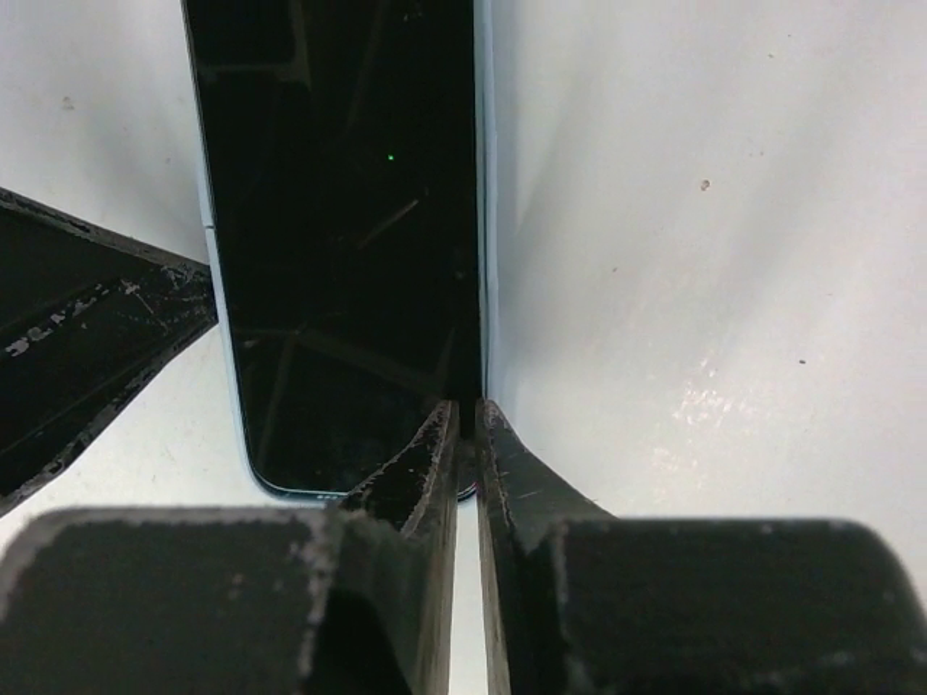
Query: What is the separation between the fingertips and the phone seen at (339,112)? In centimetres, please. Number only.
Result: 8.2
